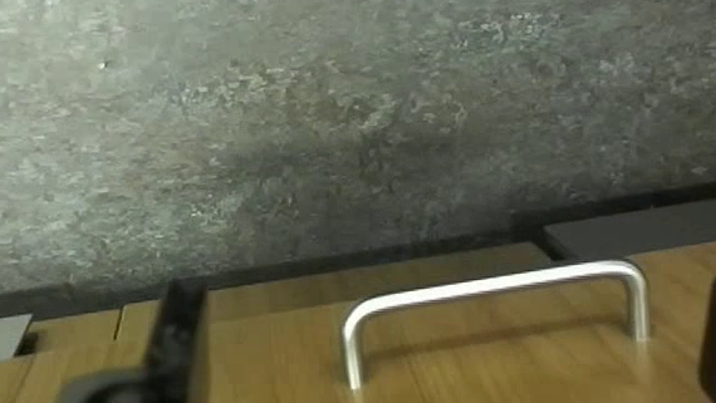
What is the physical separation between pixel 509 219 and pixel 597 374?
838 mm

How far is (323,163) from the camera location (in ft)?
3.627

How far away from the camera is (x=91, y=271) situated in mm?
1115

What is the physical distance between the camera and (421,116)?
110.3 cm

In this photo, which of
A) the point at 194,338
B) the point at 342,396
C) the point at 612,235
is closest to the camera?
the point at 194,338

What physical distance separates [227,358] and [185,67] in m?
0.752

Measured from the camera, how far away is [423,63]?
1.088 m

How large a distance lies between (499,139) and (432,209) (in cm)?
11.4

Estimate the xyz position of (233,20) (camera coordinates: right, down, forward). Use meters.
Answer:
(-0.145, -0.209, 1.052)

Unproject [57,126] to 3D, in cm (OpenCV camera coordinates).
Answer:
(-35.6, -8.9, 106.2)

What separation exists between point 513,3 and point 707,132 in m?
0.285

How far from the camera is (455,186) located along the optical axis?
3.700 feet

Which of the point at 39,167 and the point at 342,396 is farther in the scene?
the point at 39,167

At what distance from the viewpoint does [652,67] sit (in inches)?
44.10

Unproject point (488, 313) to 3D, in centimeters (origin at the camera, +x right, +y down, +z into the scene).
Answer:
(5.0, 4.4, 36.5)

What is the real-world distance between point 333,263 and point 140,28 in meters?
0.366

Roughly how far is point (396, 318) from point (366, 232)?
76.4 centimetres

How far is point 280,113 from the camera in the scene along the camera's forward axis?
108.5 centimetres

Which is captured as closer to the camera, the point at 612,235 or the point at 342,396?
the point at 342,396

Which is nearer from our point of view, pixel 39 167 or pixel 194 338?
pixel 194 338

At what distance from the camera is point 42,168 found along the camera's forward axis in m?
1.074

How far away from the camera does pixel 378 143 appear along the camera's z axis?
1.106 metres

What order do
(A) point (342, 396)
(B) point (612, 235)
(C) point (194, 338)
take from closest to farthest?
1. (C) point (194, 338)
2. (A) point (342, 396)
3. (B) point (612, 235)
